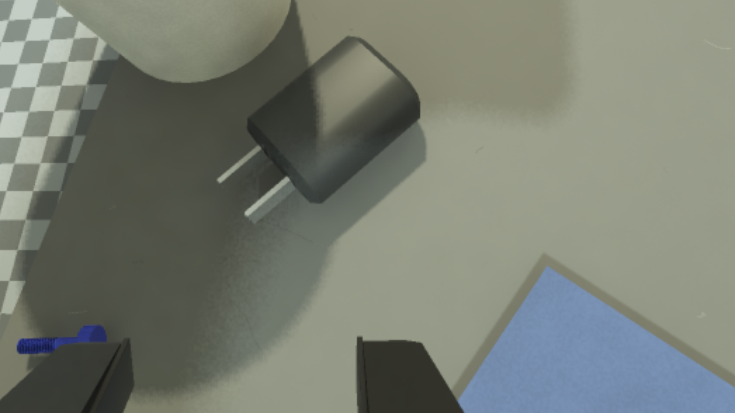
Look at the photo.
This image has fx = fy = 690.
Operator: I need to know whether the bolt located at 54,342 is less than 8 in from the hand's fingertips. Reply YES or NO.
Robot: YES
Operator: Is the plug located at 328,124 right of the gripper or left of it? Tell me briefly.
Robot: Pretty sure it's right.
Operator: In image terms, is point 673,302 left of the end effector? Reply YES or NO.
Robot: NO
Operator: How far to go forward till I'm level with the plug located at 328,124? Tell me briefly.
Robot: Roughly 3.8 in.
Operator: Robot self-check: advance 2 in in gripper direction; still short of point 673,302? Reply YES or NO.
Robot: YES
